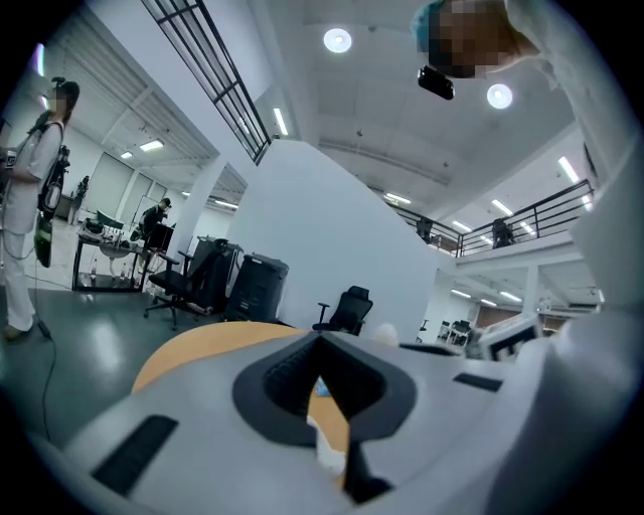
Query: Depth estimate for the surface at [309, 226], please.
Result: Roughly 2.48 m
Query: Estimate depth: the surface at [415, 299].
Result: Roughly 2.25 m
Query: What distance separates the surface at [441, 180] from the camera?
Result: Roughly 4.74 m
